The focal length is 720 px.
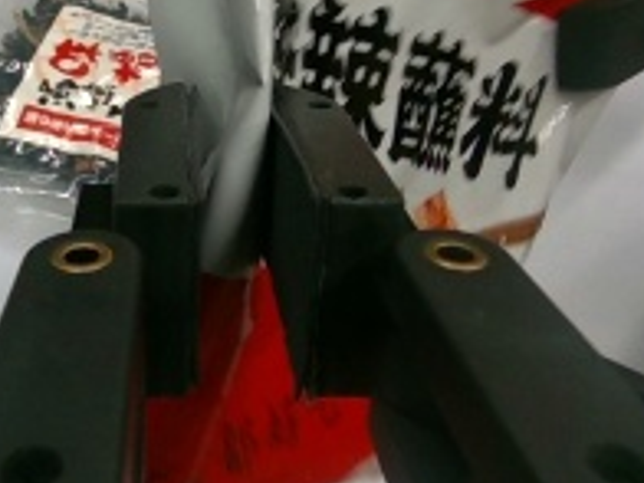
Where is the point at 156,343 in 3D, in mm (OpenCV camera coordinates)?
(-20, 12, 85)

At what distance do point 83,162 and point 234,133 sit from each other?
195 millimetres

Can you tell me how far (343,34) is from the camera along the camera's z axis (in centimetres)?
12.9

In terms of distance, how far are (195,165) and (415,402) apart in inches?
1.58

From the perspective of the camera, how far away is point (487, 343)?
68 millimetres

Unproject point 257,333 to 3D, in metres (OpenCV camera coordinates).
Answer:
(-0.010, 0.014, 0.111)

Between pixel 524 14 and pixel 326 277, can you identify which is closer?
pixel 326 277

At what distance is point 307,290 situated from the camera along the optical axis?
8.9 centimetres

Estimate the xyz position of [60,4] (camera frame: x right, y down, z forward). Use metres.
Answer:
(-0.133, -0.121, 0.340)

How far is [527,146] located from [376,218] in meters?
0.101

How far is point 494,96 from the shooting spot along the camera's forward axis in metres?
0.161

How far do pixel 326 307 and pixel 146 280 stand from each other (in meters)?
0.022

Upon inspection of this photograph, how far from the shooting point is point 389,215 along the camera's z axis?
0.279 ft

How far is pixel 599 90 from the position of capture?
7.06 inches

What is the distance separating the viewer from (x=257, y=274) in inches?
4.37

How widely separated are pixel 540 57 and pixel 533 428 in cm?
12.4

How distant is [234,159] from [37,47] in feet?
0.829

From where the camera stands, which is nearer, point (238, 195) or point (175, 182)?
point (175, 182)

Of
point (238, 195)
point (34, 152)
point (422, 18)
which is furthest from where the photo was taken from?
point (34, 152)

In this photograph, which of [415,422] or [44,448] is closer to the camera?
[44,448]

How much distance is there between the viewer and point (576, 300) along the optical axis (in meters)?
0.347

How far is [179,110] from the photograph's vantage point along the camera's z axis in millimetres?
102

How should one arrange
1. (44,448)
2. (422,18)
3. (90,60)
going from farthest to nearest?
(90,60) > (422,18) > (44,448)
